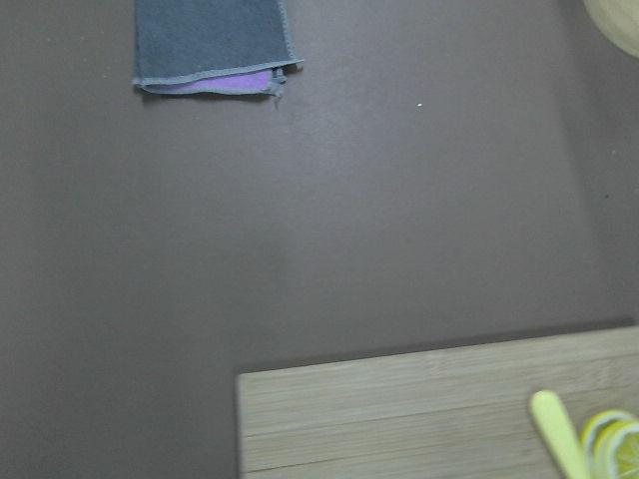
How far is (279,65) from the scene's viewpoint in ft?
1.289

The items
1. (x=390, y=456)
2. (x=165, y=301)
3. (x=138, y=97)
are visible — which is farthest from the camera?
(x=138, y=97)

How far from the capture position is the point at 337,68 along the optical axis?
1.330 ft

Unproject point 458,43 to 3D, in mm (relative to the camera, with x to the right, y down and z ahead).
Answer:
(127, -179, 424)

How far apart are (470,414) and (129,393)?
24.8 cm

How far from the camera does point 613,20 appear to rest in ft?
1.423

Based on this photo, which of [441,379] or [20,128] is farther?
[20,128]

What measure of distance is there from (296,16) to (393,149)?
0.491ft

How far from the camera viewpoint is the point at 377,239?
376 mm

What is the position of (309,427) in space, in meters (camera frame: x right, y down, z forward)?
(-0.008, 0.133, 0.323)

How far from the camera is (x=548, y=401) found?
33.9cm

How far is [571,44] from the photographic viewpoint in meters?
0.437

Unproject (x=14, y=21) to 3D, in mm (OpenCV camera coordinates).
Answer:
(-255, -181, 382)

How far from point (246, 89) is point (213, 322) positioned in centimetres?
19.3

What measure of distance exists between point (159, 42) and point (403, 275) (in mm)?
279

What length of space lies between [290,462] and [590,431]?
219 millimetres

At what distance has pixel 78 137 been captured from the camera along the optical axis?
0.367 m

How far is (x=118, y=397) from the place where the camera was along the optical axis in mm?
330

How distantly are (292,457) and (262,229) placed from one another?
16.8 centimetres

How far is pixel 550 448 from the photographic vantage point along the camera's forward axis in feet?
1.105

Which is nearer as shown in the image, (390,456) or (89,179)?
(390,456)

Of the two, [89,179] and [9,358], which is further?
[89,179]

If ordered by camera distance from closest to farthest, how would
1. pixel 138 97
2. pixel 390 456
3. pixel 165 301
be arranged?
pixel 390 456
pixel 165 301
pixel 138 97
